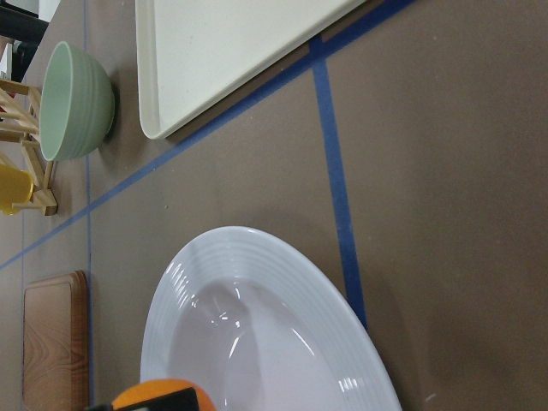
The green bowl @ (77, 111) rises 2.3 inches from the table.
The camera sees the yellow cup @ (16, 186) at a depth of 24.2 inches.
